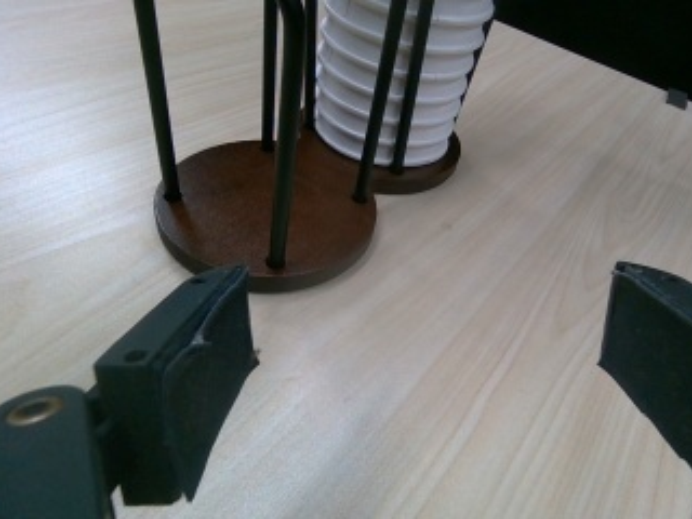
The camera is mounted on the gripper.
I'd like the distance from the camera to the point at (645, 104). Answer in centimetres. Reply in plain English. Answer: 43.8 cm.
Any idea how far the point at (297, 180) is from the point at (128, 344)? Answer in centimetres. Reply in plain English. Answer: Straight line: 18.9 cm.
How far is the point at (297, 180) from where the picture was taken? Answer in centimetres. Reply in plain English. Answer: Approximately 25.0 cm.
